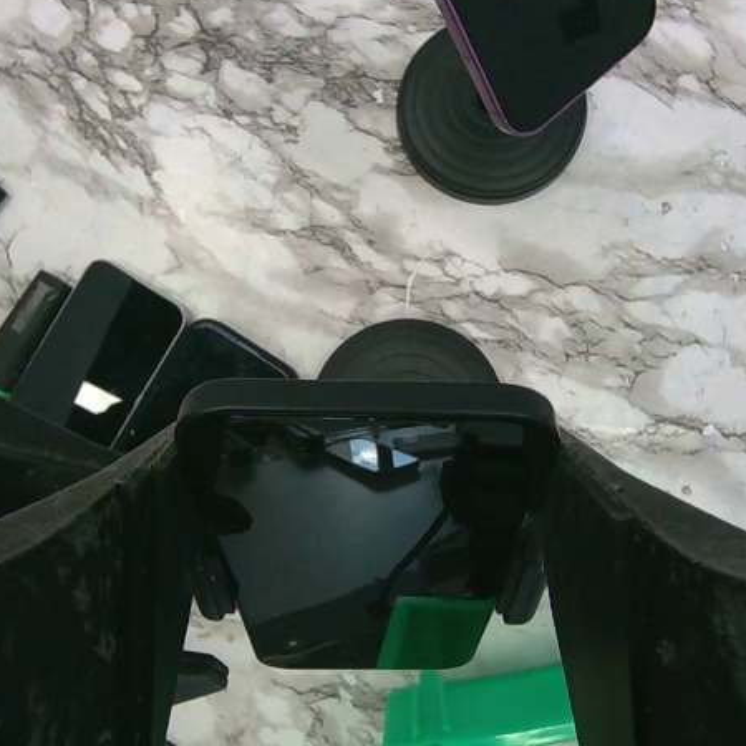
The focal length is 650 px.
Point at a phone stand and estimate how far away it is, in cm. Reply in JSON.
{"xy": [479, 164], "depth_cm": 37.6}
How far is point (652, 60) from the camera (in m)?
0.391
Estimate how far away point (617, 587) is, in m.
0.090
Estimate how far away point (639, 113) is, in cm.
39.0
